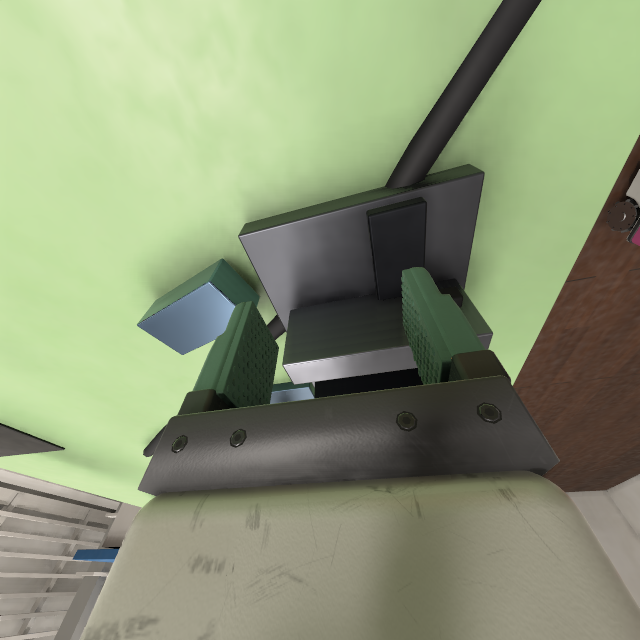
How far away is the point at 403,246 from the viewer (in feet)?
0.611

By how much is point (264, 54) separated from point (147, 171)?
0.114m

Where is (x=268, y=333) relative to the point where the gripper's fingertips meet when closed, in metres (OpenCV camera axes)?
(-0.034, 0.011, 0.005)

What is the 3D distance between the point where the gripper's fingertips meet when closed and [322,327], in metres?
0.085

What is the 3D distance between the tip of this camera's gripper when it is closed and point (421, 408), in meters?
0.078

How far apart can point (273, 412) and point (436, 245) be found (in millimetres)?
188

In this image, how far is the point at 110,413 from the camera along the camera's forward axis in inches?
17.94

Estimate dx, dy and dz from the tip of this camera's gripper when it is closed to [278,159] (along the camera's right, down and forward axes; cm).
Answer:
(-3.6, -11.3, 4.9)

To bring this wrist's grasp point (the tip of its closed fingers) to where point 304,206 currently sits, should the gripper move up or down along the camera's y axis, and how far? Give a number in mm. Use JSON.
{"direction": "up", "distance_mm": 89}

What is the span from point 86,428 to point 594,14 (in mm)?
817

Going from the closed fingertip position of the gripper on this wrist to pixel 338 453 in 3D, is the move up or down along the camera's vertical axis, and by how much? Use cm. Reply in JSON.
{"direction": "down", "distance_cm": 3.4}

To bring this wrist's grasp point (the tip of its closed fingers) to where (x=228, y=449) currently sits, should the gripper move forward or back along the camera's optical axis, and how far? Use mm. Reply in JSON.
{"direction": "back", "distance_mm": 67}

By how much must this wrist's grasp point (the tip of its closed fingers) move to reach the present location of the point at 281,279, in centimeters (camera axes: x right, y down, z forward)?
(-4.1, -3.3, 9.0)

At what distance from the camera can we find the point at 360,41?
0.461 feet

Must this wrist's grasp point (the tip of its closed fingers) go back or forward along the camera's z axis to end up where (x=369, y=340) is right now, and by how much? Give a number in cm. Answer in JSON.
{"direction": "forward", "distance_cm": 6.1}

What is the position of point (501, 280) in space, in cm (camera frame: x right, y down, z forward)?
(18.3, -4.0, 25.0)

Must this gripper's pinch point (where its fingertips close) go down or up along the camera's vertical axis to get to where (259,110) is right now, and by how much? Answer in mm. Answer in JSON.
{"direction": "up", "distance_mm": 133}

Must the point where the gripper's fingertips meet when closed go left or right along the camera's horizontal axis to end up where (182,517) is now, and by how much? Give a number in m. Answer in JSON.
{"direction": "left", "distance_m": 0.037}

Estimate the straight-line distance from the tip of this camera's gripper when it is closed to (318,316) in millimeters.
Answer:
96

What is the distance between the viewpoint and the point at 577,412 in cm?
211.5
